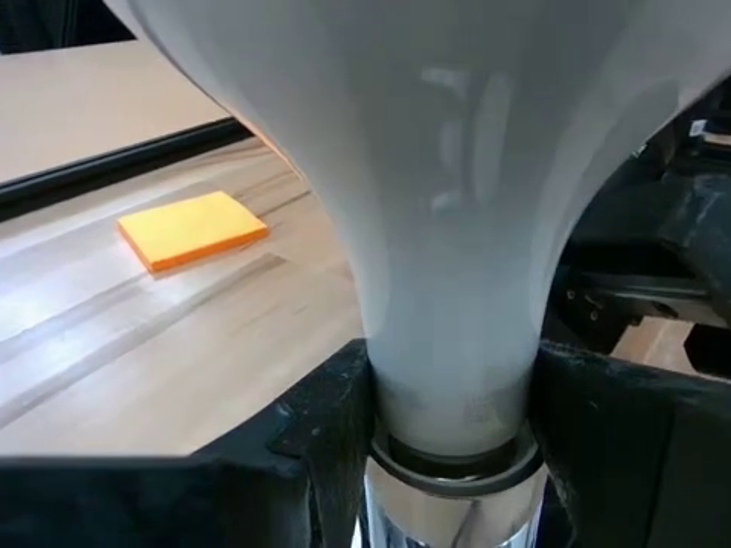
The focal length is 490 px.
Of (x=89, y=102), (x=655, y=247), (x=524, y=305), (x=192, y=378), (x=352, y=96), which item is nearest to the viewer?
(x=352, y=96)

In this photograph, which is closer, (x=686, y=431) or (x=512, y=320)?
(x=686, y=431)

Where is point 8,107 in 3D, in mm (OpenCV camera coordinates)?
(-403, -188, 574)

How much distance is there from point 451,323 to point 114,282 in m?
0.251

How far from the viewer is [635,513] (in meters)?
0.065

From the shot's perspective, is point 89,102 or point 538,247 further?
point 89,102

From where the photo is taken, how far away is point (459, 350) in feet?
0.265

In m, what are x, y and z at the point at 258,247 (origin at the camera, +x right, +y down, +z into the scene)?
(-0.065, -0.016, 0.304)

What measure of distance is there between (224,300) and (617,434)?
0.727ft

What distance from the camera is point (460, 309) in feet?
0.250

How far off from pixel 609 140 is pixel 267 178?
1.137ft

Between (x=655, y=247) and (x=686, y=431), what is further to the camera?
(x=655, y=247)

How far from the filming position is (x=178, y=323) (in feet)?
0.809

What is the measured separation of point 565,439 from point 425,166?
0.055 metres

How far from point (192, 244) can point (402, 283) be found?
0.248 metres

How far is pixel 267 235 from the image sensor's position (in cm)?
31.4

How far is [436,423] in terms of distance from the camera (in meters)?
0.089

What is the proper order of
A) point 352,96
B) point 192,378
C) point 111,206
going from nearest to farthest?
point 352,96 < point 192,378 < point 111,206

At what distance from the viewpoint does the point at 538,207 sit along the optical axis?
2.60 inches

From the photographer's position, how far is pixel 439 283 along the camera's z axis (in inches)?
2.91

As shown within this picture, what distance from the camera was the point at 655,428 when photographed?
6.1 cm

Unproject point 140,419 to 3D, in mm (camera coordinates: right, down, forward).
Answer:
(-88, 58, 197)

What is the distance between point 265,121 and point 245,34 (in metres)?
0.012
